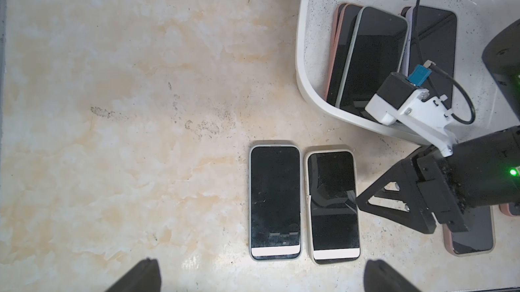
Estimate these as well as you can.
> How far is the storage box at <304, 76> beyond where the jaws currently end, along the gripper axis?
7.3in
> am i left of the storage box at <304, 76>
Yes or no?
Yes
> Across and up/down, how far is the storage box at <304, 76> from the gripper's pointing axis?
2.2in to the right, 1.4in up
